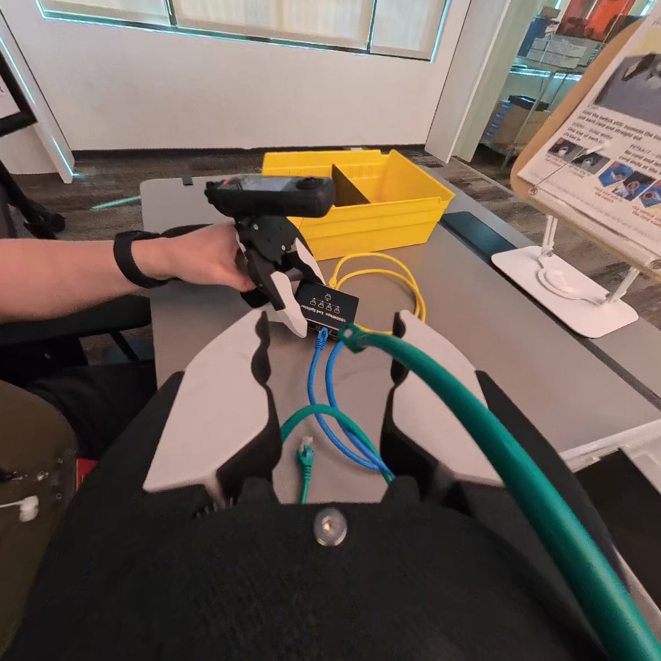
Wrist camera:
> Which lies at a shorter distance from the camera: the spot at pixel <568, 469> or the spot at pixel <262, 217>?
The spot at pixel <568, 469>
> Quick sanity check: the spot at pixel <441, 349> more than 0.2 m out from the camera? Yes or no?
No
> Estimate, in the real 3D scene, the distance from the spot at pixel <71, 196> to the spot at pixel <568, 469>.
About 2.63 m
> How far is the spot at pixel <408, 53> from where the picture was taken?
About 2.63 m
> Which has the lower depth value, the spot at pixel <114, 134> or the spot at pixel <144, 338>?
The spot at pixel <144, 338>
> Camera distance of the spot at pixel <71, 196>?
About 1.85 m
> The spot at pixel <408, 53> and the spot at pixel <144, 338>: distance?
About 3.33 m
